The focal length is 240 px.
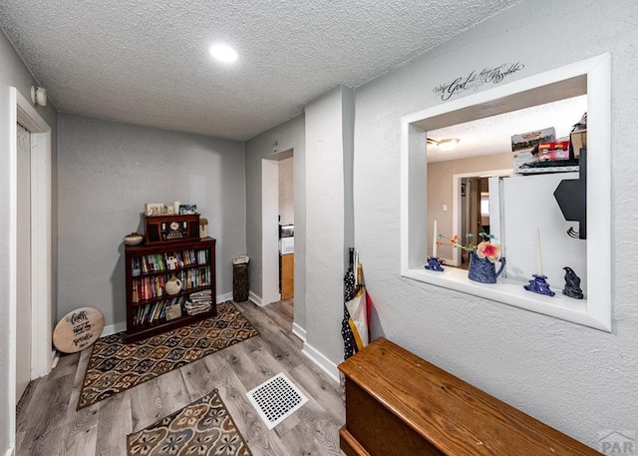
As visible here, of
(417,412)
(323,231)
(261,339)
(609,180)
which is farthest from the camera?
(261,339)

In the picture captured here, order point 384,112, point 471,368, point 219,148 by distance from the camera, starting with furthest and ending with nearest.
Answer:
point 219,148 → point 384,112 → point 471,368

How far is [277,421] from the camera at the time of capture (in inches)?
62.9

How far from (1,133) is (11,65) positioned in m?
0.46

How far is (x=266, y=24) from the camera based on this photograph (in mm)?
1260

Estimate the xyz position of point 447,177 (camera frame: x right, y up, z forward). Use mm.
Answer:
(2841, 1128, 5406)

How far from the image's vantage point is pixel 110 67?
64.8 inches

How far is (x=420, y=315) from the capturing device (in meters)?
1.58

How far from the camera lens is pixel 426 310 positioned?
5.11 ft

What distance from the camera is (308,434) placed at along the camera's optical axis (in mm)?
1523

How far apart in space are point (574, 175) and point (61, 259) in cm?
416

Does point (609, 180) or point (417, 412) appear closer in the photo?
point (609, 180)

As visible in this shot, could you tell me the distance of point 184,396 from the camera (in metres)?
1.82

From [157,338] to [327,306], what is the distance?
1.91 meters

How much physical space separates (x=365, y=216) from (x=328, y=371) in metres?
1.36

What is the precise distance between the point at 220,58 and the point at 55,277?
261cm

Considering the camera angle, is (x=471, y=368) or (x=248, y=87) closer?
(x=471, y=368)

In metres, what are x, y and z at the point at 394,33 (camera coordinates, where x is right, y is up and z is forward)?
(0.41, 1.07, 1.34)

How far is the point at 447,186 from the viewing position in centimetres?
542

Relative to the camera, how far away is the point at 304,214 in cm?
262

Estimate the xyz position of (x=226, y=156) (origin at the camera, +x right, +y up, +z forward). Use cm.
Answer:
(-132, 103, 348)

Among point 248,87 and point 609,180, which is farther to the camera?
point 248,87

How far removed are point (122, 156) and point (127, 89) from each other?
1.09 metres
